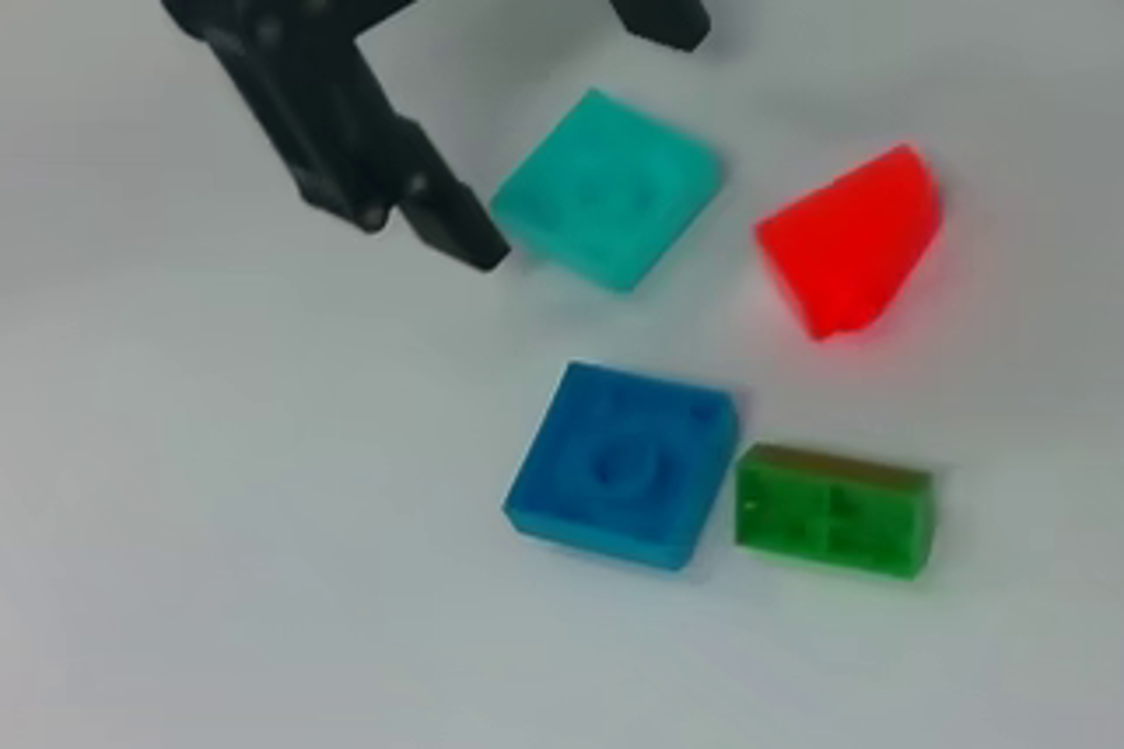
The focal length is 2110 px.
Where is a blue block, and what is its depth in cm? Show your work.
Location: (628, 460)
Edge pixels: (539, 442), (719, 487)
Apparent size = sqrt((719 - 539)^2 + (487 - 442)^2) = 186 px
True size ≈ 3.3 cm
Distance = focal length * true size / apparent size = 2110 * 3.3 / 186 = 37.4 cm
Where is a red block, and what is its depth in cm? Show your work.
Location: (845, 250)
Edge pixels: (784, 289), (941, 204)
Apparent size = sqrt((941 - 784)^2 + (289 - 204)^2) = 179 px
True size ≈ 3.3 cm
Distance = focal length * true size / apparent size = 2110 * 3.3 / 179 = 38.9 cm
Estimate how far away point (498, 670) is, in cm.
35.9
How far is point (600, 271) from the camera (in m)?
0.39
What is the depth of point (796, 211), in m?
0.38
